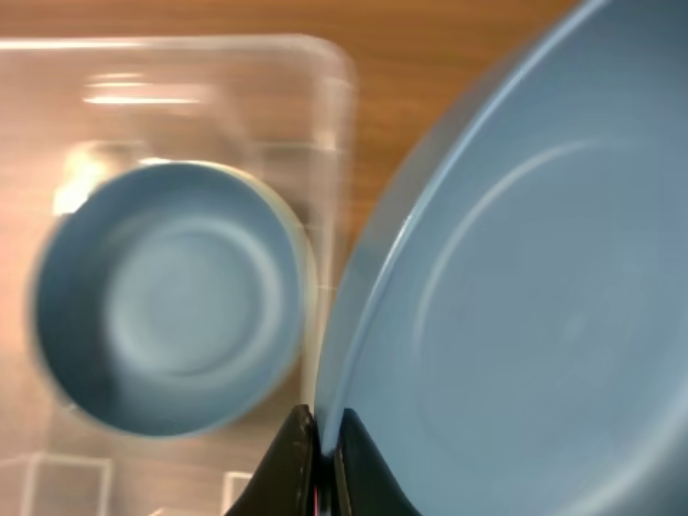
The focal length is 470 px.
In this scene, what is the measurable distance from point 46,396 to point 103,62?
31.2cm

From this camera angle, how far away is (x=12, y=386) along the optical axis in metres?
0.394

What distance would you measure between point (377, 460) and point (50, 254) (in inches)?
13.82

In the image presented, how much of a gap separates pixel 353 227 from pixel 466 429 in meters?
0.281

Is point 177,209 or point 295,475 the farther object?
point 177,209

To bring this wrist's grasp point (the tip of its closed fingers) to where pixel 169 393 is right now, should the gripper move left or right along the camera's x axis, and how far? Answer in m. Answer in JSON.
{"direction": "left", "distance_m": 0.132}

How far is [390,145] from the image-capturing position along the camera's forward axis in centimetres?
40.9

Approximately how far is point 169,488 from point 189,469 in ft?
0.072

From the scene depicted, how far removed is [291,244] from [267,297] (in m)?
0.055

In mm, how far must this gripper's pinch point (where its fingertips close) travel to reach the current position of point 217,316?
295

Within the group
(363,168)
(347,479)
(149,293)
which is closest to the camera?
(347,479)

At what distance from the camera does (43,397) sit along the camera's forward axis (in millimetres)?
391

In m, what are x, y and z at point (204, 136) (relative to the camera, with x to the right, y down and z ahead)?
(-0.128, -0.111, 0.421)

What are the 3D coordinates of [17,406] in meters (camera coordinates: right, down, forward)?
(-0.281, 0.128, 0.391)

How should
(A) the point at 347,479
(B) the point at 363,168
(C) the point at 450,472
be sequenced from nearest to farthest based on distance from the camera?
1. (A) the point at 347,479
2. (C) the point at 450,472
3. (B) the point at 363,168

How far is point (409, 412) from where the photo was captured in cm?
12.3

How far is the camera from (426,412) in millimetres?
125

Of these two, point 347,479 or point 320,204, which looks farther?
point 320,204

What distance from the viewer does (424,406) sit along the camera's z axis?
0.124 m

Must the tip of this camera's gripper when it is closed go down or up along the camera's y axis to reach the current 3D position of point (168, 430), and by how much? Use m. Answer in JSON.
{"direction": "down", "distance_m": 0.085}

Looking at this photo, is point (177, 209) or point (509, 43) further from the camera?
point (509, 43)

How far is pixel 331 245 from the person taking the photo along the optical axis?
0.398 m

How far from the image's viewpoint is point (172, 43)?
43.7 cm

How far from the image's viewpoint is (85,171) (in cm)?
42.2

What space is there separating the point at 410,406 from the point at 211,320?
0.916ft

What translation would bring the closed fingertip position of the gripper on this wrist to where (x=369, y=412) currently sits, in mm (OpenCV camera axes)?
(9, 4, 22)

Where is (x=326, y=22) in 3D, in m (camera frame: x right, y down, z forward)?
(-0.017, -0.220, 0.432)
